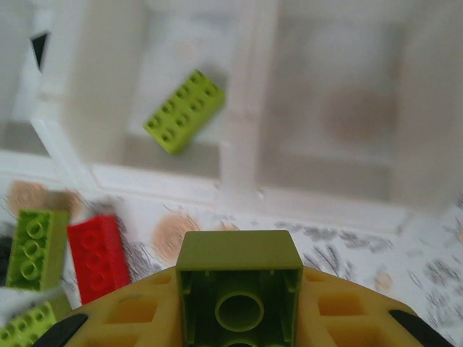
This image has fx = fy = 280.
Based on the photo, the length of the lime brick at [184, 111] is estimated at 0.063 metres.
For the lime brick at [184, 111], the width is 0.035 metres.
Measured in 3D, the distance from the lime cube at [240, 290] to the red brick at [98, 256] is 0.189 metres.
